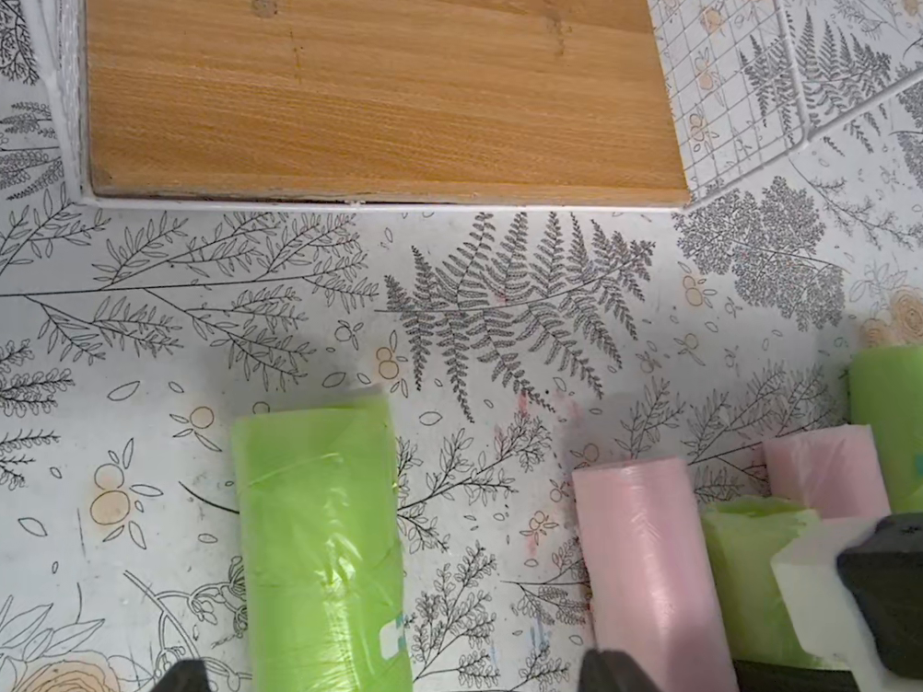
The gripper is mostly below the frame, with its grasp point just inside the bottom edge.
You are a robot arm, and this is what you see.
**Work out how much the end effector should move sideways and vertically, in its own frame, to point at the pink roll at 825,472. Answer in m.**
The alignment correction needed for the pink roll at 825,472 in the end effector's frame is 0.205 meters to the right and 0.102 meters down.

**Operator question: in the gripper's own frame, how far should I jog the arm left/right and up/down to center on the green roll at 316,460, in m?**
To line the gripper up with the green roll at 316,460 in its own frame, it should move 0.024 meters to the left and 0.039 meters down.

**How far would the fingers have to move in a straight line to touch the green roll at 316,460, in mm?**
The fingertips are 110 millimeters from the green roll at 316,460.

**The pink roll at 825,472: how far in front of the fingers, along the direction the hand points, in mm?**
About 171 millimeters, forward only.

